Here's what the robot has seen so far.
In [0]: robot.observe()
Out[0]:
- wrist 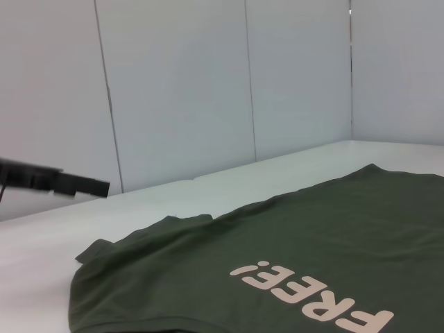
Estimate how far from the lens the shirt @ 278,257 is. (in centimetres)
49.6

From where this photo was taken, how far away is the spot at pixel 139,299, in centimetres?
41.7

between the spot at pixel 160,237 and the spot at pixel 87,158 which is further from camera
spot at pixel 87,158

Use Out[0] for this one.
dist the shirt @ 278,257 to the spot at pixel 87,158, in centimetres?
51.8

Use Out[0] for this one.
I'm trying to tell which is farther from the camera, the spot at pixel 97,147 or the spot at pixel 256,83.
spot at pixel 256,83

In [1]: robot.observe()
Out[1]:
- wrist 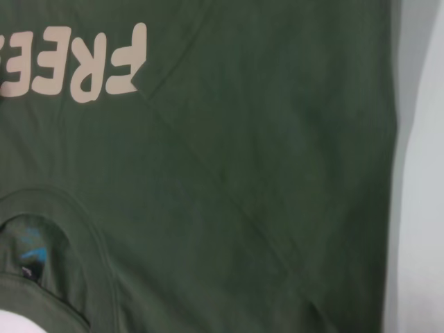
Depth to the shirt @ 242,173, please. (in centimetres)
23.9

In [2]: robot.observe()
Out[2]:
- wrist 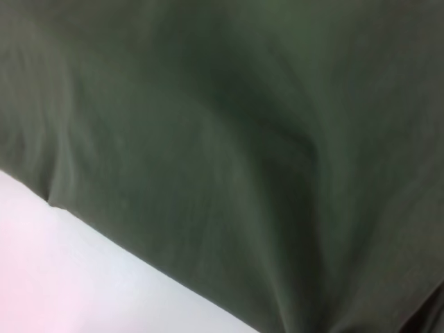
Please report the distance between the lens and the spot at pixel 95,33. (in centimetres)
26.3

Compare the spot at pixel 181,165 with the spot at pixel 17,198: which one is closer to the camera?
spot at pixel 181,165

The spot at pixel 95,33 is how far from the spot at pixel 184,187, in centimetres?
11.2

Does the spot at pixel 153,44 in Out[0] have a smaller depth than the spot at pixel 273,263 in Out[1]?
No

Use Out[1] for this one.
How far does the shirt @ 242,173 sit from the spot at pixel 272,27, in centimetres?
8.4

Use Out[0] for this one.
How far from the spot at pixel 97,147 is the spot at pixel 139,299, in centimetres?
51.8

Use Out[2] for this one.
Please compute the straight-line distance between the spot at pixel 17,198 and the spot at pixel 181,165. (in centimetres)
14.7

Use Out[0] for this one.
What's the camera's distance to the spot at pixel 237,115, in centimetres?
106.9

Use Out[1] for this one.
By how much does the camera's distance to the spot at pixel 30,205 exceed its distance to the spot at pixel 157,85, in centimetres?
4.6

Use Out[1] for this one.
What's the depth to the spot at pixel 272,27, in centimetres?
23.8

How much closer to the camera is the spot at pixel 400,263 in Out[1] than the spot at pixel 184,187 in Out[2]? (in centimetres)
4.6

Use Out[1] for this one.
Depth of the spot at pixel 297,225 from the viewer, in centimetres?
22.1

